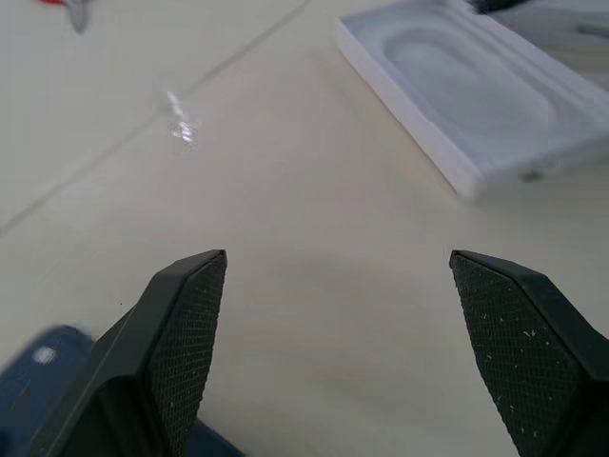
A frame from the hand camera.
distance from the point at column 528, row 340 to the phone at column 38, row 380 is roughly 16.2 centimetres
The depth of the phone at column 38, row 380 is 13.9 centimetres.
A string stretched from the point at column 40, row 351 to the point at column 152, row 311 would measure 11.9 centimetres.
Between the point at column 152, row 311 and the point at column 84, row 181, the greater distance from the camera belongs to the point at column 84, row 181.
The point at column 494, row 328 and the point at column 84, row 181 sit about 23.0 centimetres from each other.
